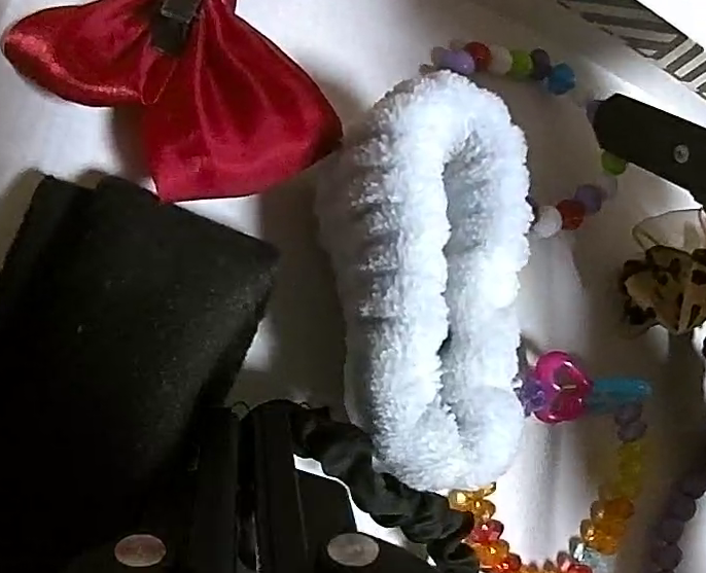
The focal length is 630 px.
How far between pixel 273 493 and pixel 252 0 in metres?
0.136

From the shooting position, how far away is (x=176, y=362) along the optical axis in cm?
11.2

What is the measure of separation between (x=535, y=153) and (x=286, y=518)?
15.0cm

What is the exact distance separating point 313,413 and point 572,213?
11.4 centimetres

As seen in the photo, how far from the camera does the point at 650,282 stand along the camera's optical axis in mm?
178

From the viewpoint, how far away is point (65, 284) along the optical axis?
0.108 meters

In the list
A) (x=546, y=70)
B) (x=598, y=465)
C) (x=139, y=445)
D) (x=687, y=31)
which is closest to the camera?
(x=139, y=445)

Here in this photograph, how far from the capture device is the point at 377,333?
0.385 feet

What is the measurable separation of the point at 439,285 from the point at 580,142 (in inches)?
4.73

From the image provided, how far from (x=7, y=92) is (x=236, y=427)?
9.8 centimetres

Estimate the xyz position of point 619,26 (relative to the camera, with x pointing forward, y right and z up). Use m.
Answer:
(0.203, 0.100, 0.092)

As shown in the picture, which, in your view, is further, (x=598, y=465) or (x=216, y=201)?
(x=598, y=465)

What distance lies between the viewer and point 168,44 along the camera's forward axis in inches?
5.16

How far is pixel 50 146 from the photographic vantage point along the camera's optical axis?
5.29 inches

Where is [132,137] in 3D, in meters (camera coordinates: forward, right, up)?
(0.143, -0.053, 0.036)

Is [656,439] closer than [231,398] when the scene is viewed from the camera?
No

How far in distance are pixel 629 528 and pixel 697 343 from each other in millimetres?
76

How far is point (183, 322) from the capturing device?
0.115 meters

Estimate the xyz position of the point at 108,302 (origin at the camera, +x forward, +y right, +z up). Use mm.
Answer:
(109, -44, -3)

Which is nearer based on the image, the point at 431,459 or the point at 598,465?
the point at 431,459

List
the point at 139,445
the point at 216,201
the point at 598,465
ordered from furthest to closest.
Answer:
the point at 598,465 → the point at 216,201 → the point at 139,445

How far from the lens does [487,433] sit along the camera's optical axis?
0.122 meters

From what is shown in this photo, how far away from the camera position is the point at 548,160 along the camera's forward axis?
0.199 m
